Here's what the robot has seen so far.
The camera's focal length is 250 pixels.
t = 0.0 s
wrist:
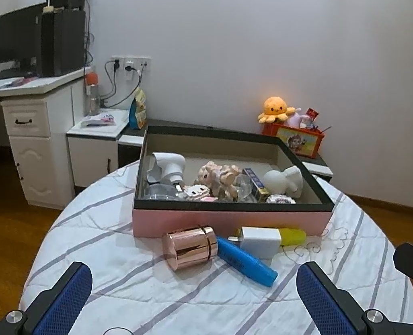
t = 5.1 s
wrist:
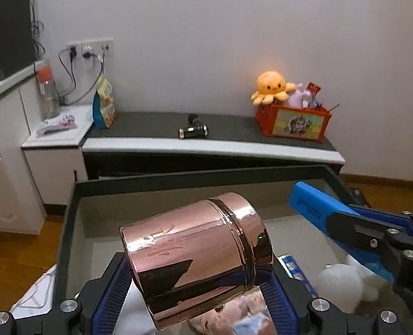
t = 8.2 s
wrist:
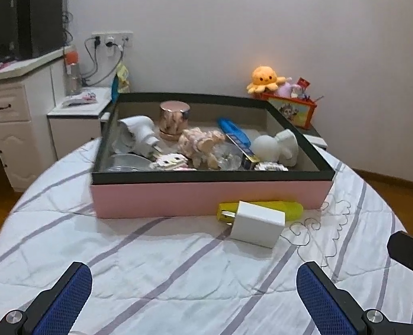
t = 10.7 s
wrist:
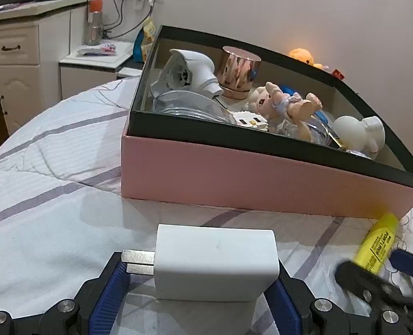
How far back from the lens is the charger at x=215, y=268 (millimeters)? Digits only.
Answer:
87
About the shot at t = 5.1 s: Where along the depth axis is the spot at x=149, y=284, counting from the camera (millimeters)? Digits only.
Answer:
70
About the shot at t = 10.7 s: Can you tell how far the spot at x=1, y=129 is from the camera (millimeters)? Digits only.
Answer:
1088
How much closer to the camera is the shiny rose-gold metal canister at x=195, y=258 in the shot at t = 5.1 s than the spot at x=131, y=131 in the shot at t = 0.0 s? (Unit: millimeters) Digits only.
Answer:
1243
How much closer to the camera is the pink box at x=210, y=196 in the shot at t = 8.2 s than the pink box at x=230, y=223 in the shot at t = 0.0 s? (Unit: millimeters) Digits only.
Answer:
52
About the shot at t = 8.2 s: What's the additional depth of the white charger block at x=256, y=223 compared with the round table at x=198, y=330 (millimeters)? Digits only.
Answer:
72
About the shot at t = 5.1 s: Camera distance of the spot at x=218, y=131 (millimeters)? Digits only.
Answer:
1104
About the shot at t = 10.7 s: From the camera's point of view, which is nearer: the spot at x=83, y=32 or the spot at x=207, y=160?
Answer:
spot at x=207, y=160
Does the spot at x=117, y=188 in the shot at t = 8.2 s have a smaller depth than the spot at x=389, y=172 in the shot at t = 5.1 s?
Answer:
Yes.
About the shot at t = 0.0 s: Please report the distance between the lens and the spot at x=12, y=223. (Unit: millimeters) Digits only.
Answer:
1068
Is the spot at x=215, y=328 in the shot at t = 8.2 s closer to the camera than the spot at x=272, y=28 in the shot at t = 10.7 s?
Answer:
Yes.
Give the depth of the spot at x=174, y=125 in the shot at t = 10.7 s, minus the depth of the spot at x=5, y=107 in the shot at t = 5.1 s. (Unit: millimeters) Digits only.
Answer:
-602
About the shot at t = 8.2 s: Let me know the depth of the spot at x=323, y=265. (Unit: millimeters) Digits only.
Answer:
230
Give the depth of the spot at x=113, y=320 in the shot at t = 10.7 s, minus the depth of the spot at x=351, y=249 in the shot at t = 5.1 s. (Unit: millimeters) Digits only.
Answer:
-48
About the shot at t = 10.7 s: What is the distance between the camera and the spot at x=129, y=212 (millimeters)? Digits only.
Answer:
134
